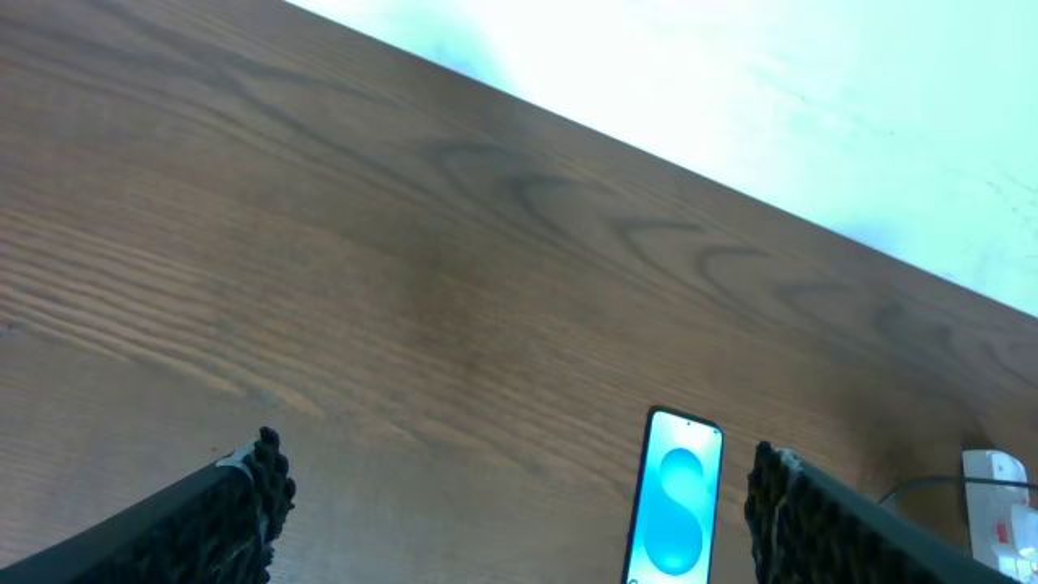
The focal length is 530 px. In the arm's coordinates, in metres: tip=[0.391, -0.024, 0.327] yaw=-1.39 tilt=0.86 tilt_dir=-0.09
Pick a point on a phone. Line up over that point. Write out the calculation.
Phone: at (683, 446)
Going straight down, the gripper lands at: (382, 487)
Gap right in the image ~ 0.256 m
Gap up in the image ~ 0.039 m
Image right, in the arm's axes = (cos(yaw), sin(yaw)) = (cos(-1.39), sin(-1.39)) = (0.180, -0.984)
Image up, in the arm's axes = (-sin(yaw), cos(yaw)) = (0.984, 0.180)
Move = gap right * image right + gap up * image up = 0.256 * (0.180, -0.984) + 0.039 * (0.984, 0.180) = (0.084, -0.245) m
Target = tip + move = (0.391, -0.024) + (0.084, -0.245) = (0.475, -0.269) m
Length of the move = sqrt(0.084**2 + (-0.245)**2) = 0.259 m
Lined up to begin with (within 0.02 m)? 0.259 >= 0.02, so no
